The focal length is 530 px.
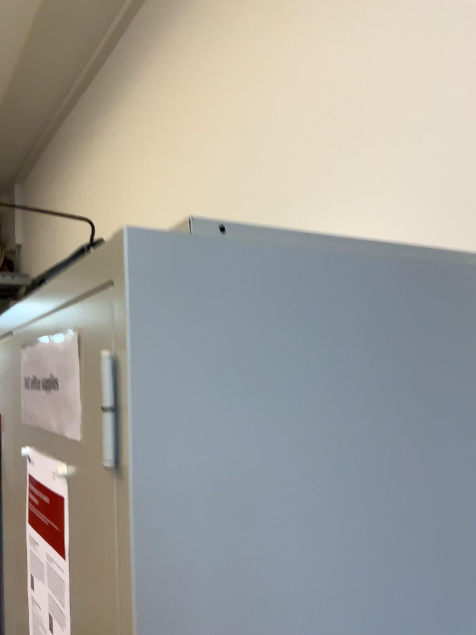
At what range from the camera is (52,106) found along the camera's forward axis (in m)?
2.55

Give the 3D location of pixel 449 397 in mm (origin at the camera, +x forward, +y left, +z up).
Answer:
(606, -241, -98)

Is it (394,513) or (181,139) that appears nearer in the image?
(394,513)

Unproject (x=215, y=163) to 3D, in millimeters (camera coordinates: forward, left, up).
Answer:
(1352, 54, 373)

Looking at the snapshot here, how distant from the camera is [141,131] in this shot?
5.81 feet

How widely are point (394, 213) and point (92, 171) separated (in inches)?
65.5

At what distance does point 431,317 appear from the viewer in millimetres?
608

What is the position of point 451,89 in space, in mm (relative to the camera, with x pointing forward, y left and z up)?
(775, -312, 322)

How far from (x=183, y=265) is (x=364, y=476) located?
0.27m

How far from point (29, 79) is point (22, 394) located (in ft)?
6.75

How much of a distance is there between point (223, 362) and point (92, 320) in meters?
0.14

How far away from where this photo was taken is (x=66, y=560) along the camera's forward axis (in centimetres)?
54

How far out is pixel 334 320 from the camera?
1.72 feet

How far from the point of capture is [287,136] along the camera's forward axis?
43.3 inches

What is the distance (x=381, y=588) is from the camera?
516 millimetres

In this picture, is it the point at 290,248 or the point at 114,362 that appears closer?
the point at 114,362

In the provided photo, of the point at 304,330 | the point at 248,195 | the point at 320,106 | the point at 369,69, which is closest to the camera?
the point at 304,330

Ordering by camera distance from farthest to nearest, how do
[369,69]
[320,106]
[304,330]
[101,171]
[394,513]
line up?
[101,171] > [320,106] > [369,69] > [394,513] > [304,330]

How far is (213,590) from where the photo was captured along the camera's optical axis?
421 millimetres

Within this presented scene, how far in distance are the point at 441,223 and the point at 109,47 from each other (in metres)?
1.73

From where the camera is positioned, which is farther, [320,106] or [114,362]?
[320,106]

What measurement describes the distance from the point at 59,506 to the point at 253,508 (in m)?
0.27

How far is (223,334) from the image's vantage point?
458mm
